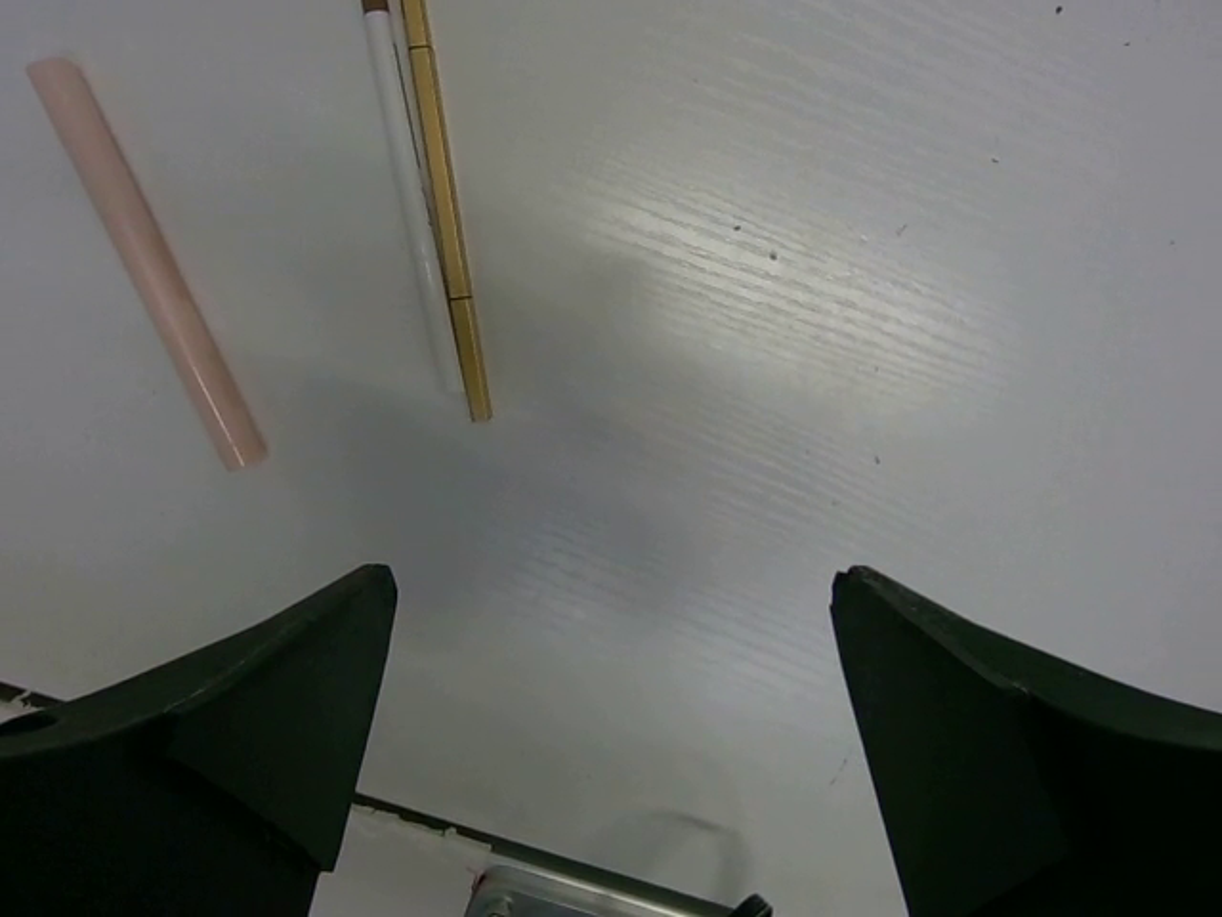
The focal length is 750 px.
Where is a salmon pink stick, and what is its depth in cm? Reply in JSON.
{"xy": [144, 260], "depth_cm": 23.6}
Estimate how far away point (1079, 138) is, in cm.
22.9
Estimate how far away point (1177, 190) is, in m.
0.23
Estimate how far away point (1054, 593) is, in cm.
26.5
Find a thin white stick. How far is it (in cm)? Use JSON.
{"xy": [403, 193], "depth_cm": 23.0}
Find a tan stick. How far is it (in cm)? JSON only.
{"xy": [447, 211], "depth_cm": 22.9}
